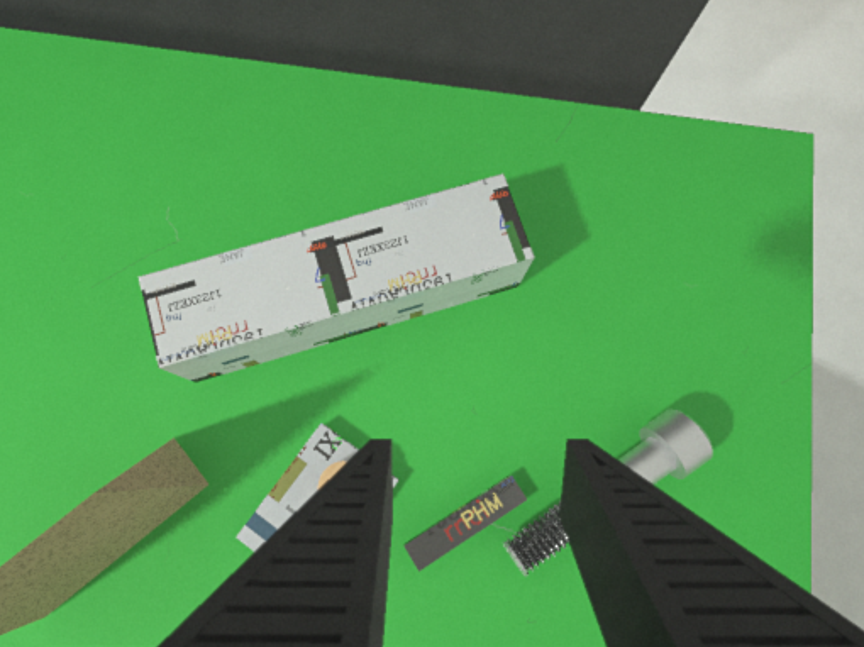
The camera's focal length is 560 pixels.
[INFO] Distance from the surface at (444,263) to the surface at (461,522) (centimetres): 13.0cm
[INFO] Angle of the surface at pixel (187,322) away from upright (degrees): 90°
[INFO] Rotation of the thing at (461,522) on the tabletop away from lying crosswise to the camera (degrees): 32°
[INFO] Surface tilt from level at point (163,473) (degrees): 90°
